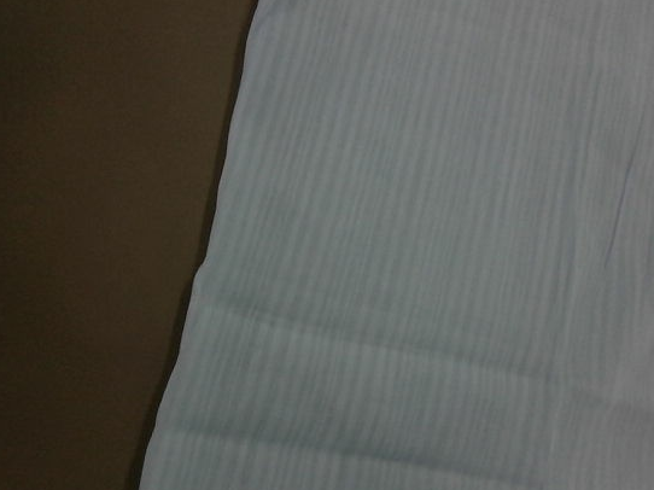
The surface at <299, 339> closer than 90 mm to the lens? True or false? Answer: false
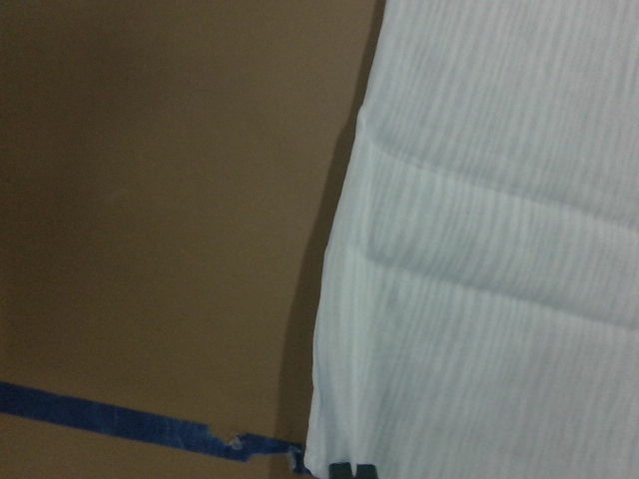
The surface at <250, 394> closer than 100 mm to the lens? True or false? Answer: false
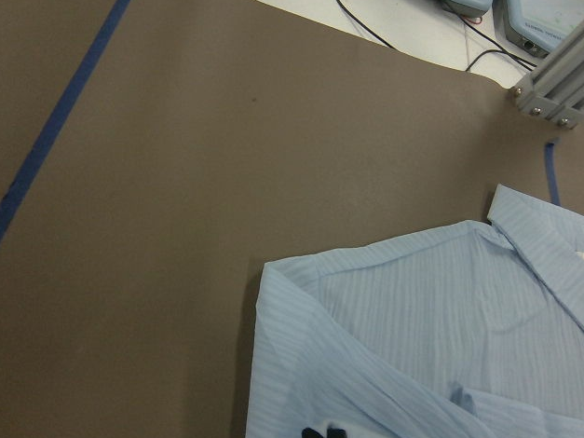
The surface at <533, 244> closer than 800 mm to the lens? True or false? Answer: true
